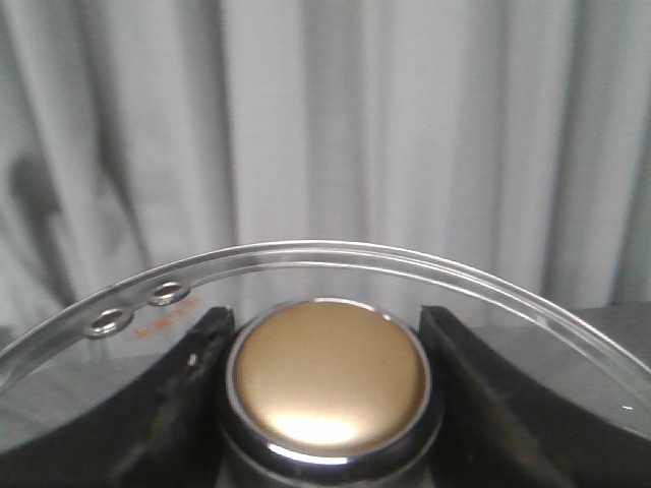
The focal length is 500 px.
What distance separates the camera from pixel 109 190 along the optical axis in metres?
0.53

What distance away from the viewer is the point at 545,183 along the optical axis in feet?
2.01

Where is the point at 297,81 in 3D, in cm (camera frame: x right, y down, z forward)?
(-2.8, -14.0, 49.6)

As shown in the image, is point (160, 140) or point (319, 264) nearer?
point (319, 264)

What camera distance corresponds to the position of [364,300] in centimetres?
22.9

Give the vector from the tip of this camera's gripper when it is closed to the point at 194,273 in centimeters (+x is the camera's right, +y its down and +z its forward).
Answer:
(-5.8, -1.1, 10.7)

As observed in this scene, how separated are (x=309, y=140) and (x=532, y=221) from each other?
0.31 m

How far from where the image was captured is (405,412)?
0.09 m

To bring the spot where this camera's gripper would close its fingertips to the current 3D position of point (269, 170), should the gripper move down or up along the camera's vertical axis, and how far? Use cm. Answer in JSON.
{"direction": "up", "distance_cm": 9.0}

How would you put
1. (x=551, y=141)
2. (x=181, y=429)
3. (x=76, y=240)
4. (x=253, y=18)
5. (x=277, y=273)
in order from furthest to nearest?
(x=551, y=141) → (x=76, y=240) → (x=253, y=18) → (x=277, y=273) → (x=181, y=429)

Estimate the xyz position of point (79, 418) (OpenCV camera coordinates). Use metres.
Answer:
(-0.033, 0.026, 0.068)

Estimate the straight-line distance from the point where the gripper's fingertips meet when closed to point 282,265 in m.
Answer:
0.12

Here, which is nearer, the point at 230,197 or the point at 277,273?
the point at 277,273

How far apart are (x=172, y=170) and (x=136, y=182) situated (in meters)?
0.05

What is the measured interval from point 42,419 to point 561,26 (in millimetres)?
580

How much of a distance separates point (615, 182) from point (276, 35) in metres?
0.47

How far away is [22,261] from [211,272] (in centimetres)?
42.3

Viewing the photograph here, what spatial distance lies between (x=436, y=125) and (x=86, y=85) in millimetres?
357

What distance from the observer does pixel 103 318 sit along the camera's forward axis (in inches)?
7.94

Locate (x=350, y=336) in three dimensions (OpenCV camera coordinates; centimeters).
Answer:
(0.5, 2.3, 10.1)

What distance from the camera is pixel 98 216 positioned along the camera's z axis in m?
0.53

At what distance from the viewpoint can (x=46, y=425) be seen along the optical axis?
0.20 metres

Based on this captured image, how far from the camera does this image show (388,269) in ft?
0.77

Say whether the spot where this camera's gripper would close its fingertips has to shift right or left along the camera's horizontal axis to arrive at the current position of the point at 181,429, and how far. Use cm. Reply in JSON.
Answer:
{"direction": "left", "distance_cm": 2.1}

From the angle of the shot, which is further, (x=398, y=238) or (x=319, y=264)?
(x=398, y=238)

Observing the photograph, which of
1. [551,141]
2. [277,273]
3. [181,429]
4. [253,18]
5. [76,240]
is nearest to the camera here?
[181,429]

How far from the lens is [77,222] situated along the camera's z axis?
0.52m
